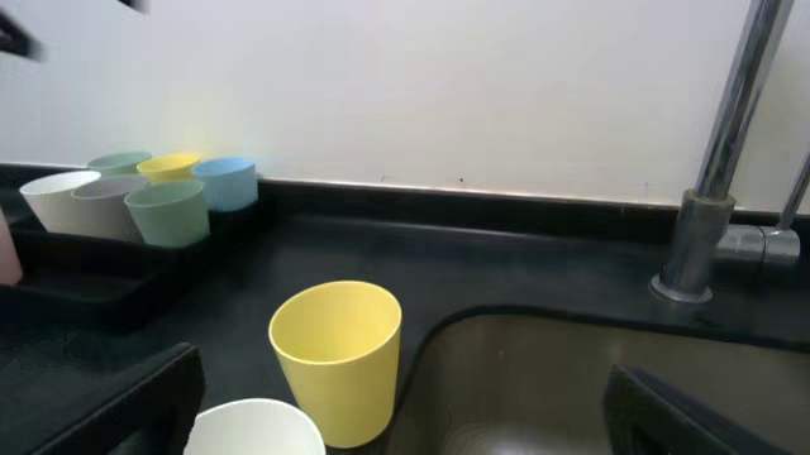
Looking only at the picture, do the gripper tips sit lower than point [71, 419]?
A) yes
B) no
B
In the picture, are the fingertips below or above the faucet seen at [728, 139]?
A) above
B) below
B
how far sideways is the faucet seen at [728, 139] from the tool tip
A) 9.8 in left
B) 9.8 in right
B
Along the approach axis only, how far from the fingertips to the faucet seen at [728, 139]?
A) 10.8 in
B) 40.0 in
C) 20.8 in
A
